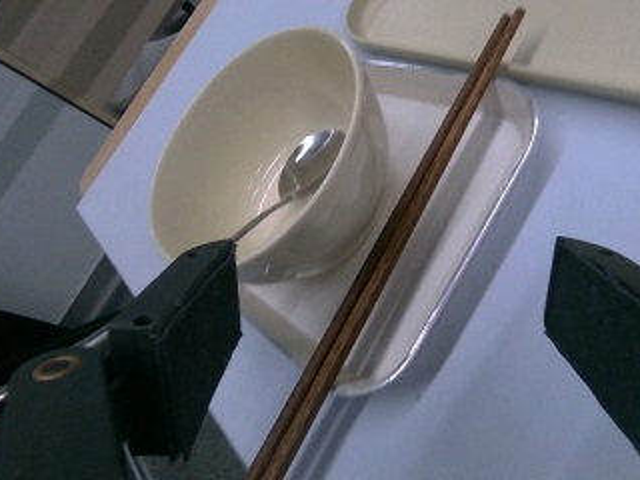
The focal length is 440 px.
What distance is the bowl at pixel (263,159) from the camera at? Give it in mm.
Approximately 247 mm.

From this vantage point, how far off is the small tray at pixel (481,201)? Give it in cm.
Approximately 18.6 cm.

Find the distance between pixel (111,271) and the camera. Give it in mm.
Approximately 1507 mm.

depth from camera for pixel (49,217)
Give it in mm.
Approximately 1334 mm.

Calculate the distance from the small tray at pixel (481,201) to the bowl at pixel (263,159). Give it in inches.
Approximately 4.8 in.

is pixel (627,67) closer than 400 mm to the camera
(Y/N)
Y.

